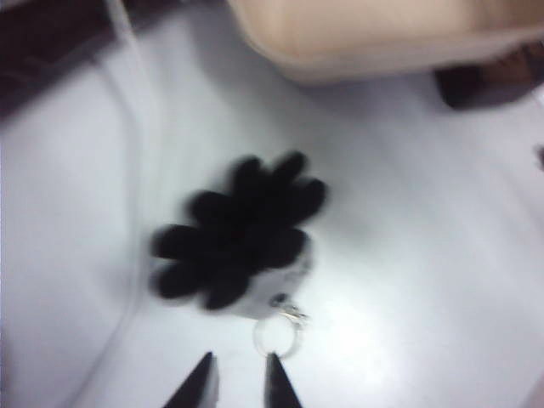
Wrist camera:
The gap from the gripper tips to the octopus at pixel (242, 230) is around eight centimetres.
